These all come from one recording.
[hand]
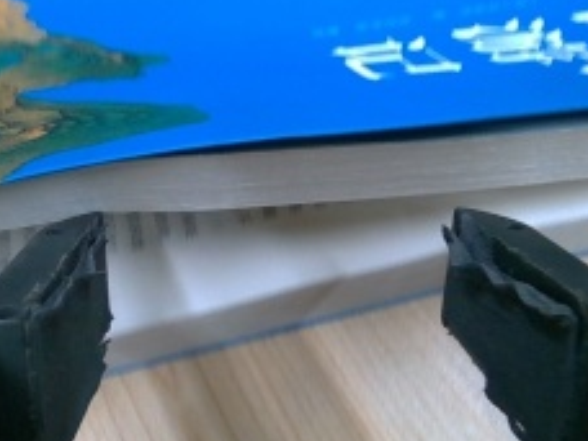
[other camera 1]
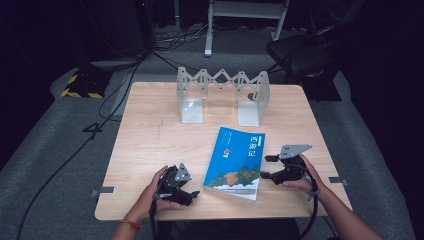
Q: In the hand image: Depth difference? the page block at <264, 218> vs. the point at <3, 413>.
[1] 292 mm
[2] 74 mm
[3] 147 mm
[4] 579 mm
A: [2] 74 mm
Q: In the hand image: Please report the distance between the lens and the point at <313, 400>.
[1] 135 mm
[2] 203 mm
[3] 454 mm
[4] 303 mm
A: [1] 135 mm
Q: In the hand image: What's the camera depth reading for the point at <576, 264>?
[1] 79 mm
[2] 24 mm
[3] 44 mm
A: [1] 79 mm
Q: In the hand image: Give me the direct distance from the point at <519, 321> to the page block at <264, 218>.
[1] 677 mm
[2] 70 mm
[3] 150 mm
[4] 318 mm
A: [2] 70 mm
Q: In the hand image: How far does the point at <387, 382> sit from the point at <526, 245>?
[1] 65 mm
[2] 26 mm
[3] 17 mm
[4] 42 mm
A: [1] 65 mm
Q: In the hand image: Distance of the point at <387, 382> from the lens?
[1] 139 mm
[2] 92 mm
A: [1] 139 mm
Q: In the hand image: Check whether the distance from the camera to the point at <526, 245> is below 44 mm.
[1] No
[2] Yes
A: [1] No
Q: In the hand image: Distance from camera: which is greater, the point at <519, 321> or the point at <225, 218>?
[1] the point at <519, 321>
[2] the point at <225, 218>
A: [2] the point at <225, 218>
